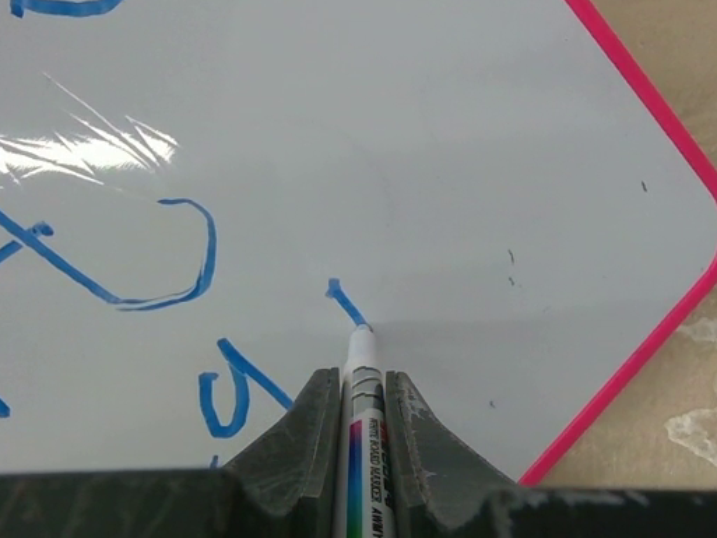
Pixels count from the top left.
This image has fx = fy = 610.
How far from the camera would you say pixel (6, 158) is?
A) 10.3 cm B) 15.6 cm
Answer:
B
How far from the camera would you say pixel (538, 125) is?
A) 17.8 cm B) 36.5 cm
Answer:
A
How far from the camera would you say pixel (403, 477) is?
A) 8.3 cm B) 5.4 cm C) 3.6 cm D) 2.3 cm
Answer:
A
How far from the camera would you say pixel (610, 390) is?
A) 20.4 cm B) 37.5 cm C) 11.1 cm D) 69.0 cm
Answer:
A
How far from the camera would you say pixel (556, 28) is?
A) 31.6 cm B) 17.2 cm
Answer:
B
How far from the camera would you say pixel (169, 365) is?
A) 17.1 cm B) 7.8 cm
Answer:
A
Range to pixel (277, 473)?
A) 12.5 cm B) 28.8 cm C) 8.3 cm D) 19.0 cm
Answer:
C
